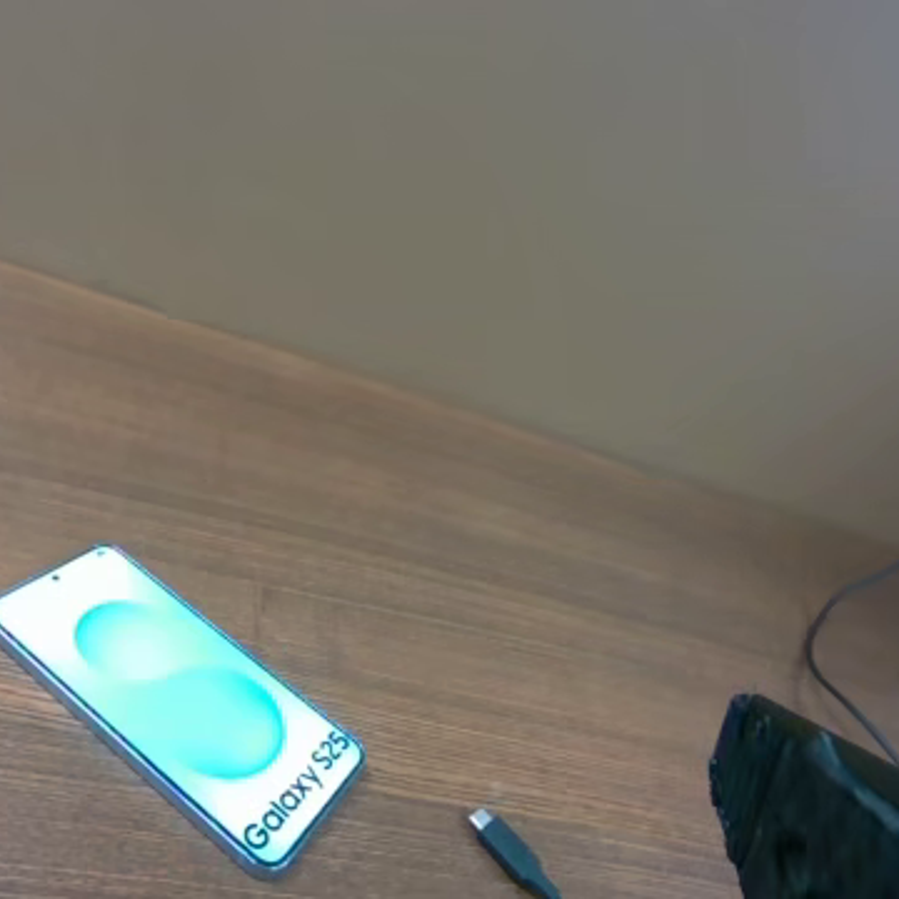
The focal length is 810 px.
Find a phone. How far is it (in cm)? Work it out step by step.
Location: (223, 737)
Edge pixels: (44, 574), (319, 821)
Apparent size = √((319 - 44)² + (821 - 574)²) = 370 px
Real size ≈ 14.8 cm
Depth = focal length × real size / apparent size = 810 × 14.8 / 370 = 32.4 cm
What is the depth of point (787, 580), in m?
0.628
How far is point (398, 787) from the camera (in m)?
0.317
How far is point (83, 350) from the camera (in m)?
0.513
